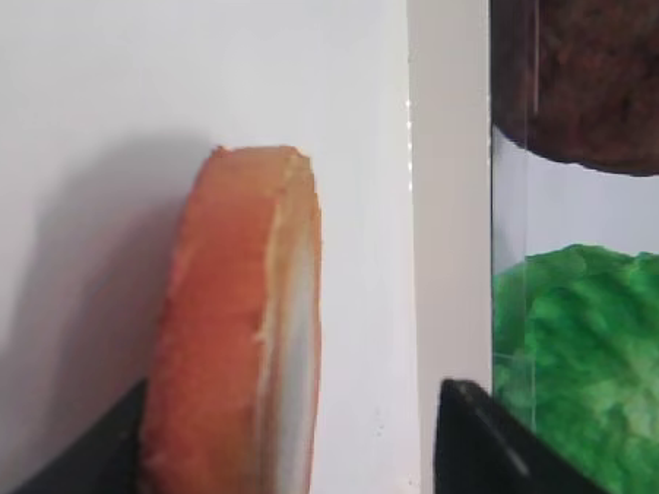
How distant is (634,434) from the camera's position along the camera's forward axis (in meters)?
0.27

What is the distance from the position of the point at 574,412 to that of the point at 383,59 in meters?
0.15

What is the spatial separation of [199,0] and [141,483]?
0.342ft

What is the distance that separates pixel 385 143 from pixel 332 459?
0.10 meters

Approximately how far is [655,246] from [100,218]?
0.51m

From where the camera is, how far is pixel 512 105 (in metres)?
0.24

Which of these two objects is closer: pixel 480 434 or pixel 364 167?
pixel 480 434

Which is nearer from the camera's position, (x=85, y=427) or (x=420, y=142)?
(x=85, y=427)

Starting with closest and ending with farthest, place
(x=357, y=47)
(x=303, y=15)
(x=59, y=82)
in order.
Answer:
(x=59, y=82) < (x=303, y=15) < (x=357, y=47)

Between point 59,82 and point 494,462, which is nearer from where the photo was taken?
point 494,462

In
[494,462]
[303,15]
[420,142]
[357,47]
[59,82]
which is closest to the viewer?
[494,462]

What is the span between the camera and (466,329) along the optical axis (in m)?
0.24

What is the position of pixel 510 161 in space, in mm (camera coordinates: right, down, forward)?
(59, -28, 237)

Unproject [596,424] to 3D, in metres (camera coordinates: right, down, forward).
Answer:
(0.100, 0.066, 0.273)

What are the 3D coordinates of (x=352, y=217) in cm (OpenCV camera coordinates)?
(0.7, -0.9, 21.0)

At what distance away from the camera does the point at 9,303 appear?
125 mm

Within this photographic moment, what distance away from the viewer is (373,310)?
224 millimetres

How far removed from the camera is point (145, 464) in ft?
0.30

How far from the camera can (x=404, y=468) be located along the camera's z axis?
0.819 ft

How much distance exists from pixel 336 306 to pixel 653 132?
0.11 metres

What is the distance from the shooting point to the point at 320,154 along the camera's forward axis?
0.19 metres

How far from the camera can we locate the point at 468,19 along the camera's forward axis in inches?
8.55

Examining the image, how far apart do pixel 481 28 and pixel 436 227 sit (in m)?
0.06
